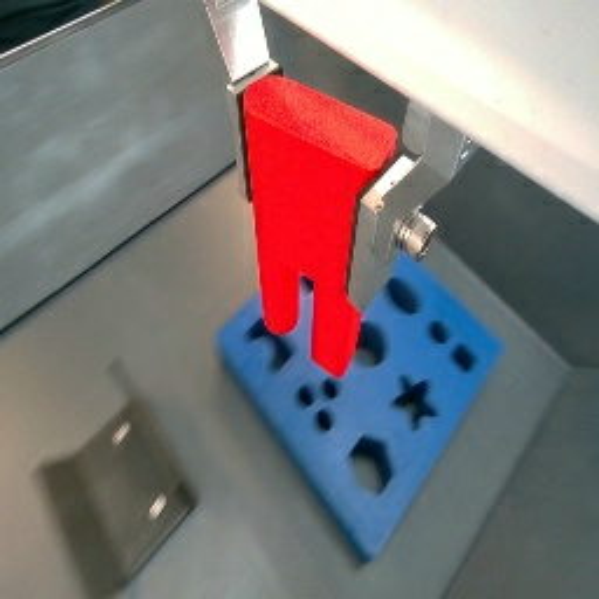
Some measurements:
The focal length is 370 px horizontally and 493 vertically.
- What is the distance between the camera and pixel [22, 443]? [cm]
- around 40.2 cm
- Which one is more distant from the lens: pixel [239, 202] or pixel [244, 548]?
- pixel [239, 202]
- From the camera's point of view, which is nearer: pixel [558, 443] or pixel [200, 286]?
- pixel [558, 443]
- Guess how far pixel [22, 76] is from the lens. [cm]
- around 43.7 cm
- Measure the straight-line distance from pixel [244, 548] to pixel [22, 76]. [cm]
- around 48.5 cm
